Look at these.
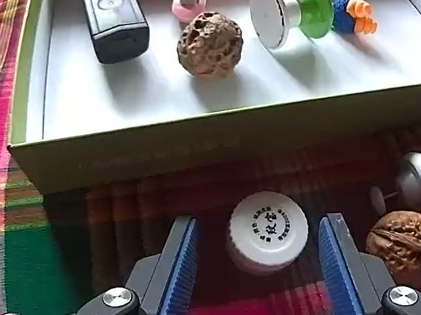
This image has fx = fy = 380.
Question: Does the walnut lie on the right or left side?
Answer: right

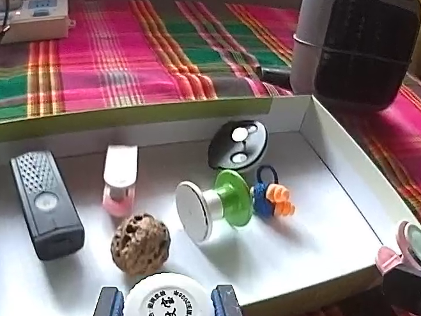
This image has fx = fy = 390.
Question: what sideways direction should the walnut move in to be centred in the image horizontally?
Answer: right

